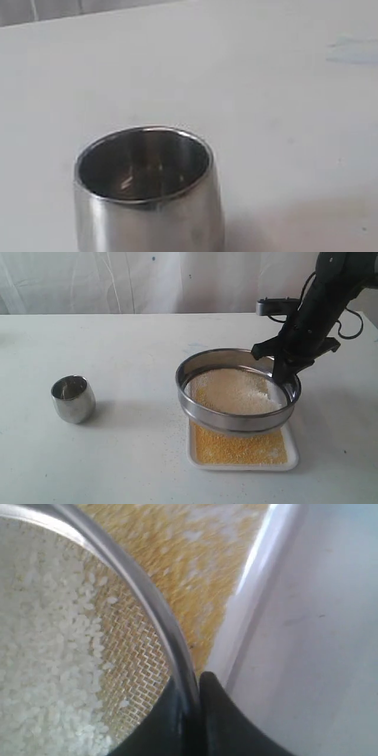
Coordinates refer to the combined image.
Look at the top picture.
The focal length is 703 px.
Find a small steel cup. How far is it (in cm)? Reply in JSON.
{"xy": [148, 214], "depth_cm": 31.2}
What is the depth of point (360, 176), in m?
0.46
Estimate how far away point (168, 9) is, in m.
0.72
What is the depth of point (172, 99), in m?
0.55
